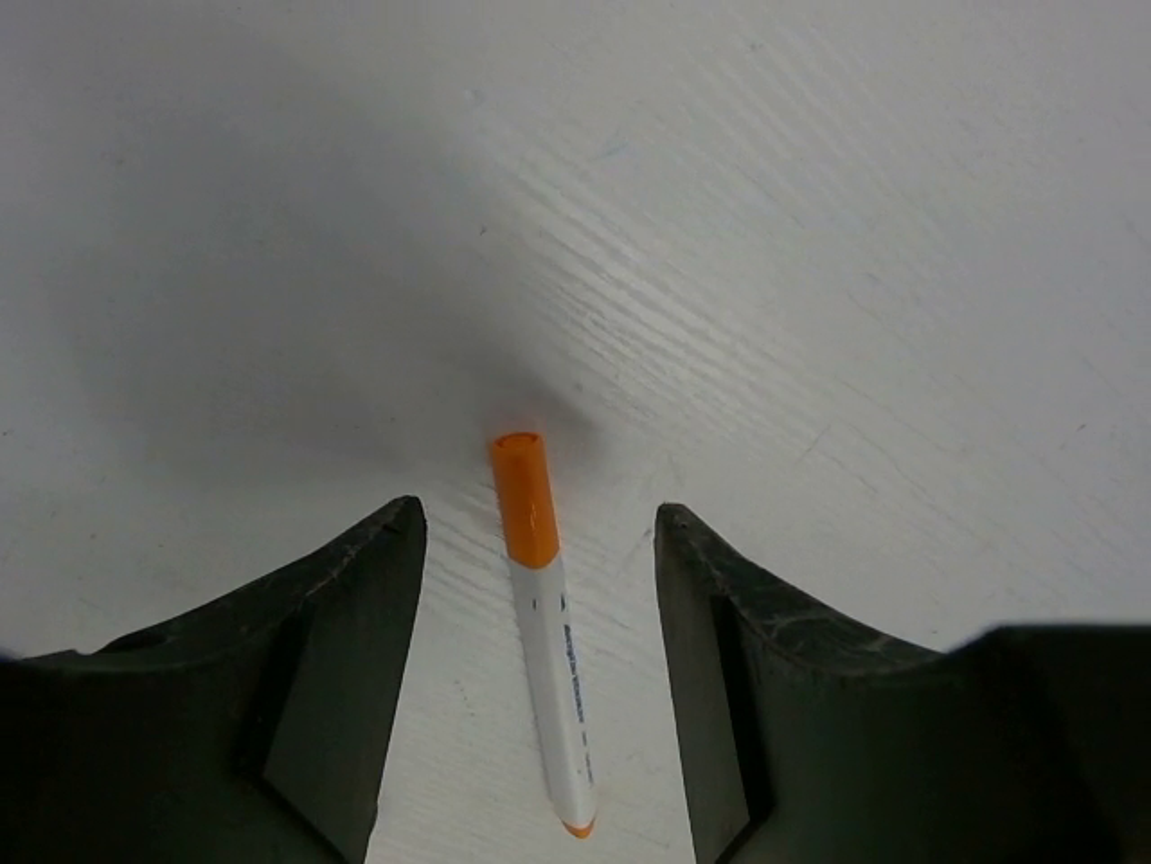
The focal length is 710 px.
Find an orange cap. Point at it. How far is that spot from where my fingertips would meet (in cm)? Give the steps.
Where the fingertips would meet: at (536, 518), depth ≈ 14.9 cm
Orange cap: at (517, 454), depth ≈ 16.2 cm
Forward = object depth - fingertip depth = 16.2 - 14.9 = 1.3 cm
Right of the fingertips ≈ -0.5 cm
Down from the fingertips ≈ -1.3 cm
Distance = √(forward² + right² + down²) = √(1.3² + (-0.5)² + (-1.3)²) = 1.9 cm
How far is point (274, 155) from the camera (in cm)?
13.6
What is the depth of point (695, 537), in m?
0.12
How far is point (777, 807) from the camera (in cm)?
6.8
